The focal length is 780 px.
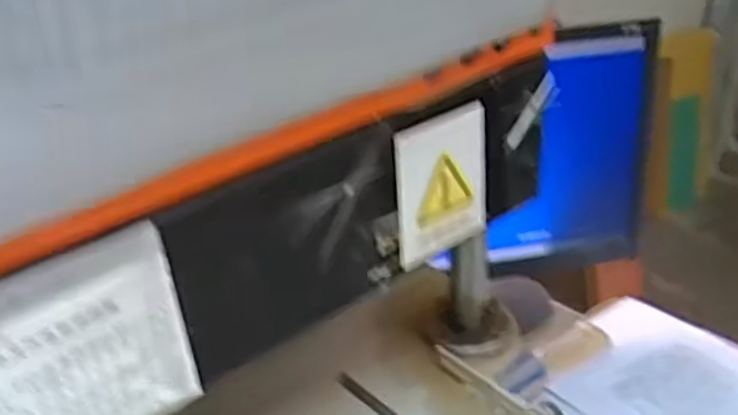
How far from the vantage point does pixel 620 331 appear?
3.201 feet

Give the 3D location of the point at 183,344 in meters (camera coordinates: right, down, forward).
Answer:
(-0.065, 0.048, 0.276)

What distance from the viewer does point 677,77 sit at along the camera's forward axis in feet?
8.986

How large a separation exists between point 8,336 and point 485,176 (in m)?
0.209

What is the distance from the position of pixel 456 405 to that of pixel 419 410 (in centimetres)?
2.6

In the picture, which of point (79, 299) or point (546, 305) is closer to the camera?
point (79, 299)

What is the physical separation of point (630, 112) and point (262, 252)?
717 mm

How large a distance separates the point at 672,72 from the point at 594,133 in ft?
6.576

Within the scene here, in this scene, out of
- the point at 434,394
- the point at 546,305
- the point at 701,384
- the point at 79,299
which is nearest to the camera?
the point at 79,299

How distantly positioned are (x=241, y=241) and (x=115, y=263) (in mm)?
48

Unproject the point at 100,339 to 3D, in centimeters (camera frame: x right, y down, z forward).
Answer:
(-8.6, 4.2, 25.3)

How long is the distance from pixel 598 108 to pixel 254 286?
0.737 meters

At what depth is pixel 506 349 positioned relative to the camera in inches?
20.25

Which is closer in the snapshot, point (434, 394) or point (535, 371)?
point (434, 394)

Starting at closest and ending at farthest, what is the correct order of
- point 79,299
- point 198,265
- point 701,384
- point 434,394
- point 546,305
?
1. point 79,299
2. point 198,265
3. point 434,394
4. point 701,384
5. point 546,305

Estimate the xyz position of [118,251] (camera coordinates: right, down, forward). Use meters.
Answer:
(-0.078, 0.014, 0.246)

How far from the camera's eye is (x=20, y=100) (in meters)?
0.186

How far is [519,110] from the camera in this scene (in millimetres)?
355

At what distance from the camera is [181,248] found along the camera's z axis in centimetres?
26.2

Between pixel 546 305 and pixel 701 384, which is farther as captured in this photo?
pixel 546 305

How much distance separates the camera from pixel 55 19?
180 mm

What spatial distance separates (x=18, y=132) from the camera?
19.4 cm

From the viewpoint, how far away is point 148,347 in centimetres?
26.6
